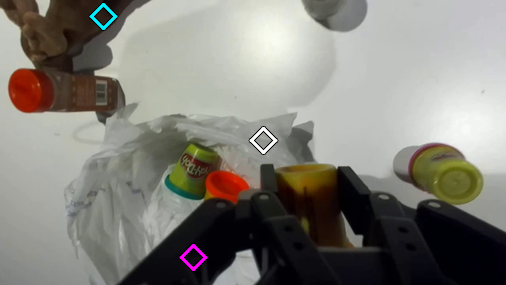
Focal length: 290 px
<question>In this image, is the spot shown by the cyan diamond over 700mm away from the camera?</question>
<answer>No</answer>
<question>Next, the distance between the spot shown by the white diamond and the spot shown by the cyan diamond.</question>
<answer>Somewhere around 254mm.</answer>
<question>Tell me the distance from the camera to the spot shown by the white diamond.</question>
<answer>Estimated at 257mm.</answer>
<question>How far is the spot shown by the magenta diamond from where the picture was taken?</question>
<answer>About 92mm.</answer>
